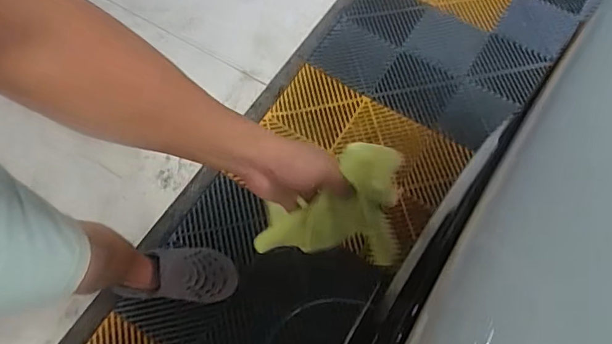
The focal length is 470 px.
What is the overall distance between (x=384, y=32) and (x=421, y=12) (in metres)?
0.14

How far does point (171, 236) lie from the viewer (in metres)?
1.09

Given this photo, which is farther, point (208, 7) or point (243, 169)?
point (208, 7)

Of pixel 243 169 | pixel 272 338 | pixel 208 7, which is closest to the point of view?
pixel 243 169

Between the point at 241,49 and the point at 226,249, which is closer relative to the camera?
the point at 226,249

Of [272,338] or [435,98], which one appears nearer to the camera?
[272,338]

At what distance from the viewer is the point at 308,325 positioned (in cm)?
96.7

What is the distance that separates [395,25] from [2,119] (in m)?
1.07

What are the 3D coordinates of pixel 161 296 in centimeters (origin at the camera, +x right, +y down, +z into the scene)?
(-31.0, 26.8, 101.2)

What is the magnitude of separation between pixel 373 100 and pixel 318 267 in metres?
0.50

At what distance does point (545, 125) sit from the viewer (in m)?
0.28

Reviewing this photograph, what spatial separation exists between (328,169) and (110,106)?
0.22m

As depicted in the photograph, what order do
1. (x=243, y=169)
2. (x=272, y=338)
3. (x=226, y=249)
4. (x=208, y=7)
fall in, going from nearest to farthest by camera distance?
(x=243, y=169), (x=272, y=338), (x=226, y=249), (x=208, y=7)

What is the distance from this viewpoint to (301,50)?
1315 millimetres

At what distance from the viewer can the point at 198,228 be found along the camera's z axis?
43.30 inches

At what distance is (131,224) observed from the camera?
3.596ft

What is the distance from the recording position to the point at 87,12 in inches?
13.58

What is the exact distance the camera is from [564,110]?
0.28 metres

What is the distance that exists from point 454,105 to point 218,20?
721 millimetres

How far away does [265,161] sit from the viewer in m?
0.47

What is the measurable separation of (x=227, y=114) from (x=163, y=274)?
2.148ft

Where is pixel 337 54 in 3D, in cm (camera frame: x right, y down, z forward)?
(8.8, -33.2, 132.8)

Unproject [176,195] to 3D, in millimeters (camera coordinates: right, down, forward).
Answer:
(-313, 56, 1137)
